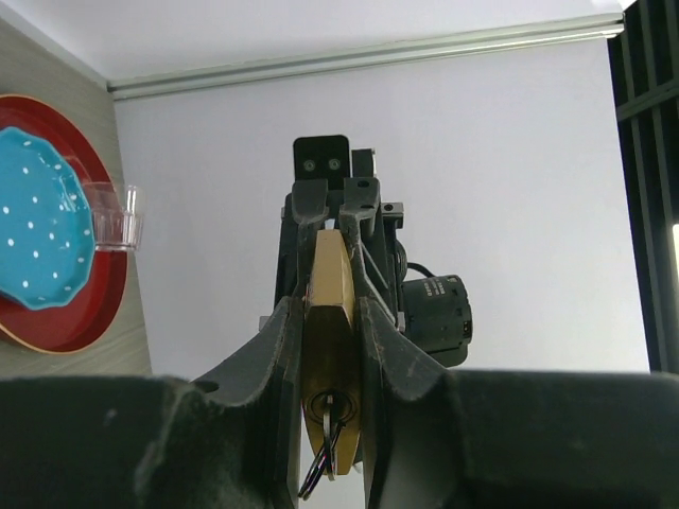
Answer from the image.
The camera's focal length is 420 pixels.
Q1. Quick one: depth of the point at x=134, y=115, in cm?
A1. 77.1 cm

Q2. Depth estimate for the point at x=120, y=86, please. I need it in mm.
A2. 754 mm

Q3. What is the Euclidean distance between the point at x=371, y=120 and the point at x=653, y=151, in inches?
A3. 103.9 in

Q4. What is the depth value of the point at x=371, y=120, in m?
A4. 0.780 m

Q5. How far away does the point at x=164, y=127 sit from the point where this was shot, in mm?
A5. 772 mm

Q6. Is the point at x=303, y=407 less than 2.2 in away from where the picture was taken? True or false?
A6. false

